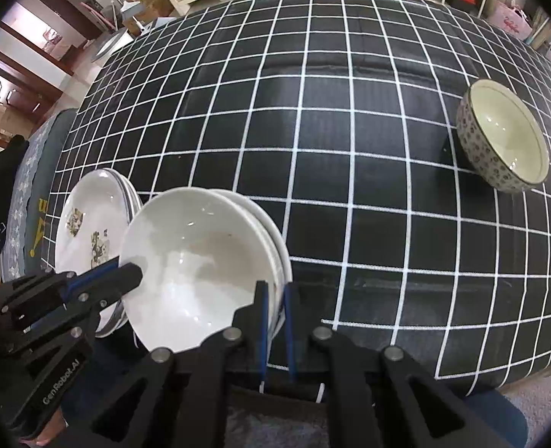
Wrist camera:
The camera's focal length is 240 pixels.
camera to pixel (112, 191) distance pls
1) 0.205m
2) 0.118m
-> 1) 0.205m
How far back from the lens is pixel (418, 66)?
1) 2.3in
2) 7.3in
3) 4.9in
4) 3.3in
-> 2) 7.3in
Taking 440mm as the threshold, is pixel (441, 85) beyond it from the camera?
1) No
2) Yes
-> 1) No
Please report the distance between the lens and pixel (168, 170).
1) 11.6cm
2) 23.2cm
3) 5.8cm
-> 2) 23.2cm
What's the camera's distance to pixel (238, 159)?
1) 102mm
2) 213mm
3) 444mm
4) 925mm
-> 2) 213mm
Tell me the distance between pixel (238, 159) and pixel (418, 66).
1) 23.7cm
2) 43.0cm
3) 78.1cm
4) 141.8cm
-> 1) 23.7cm
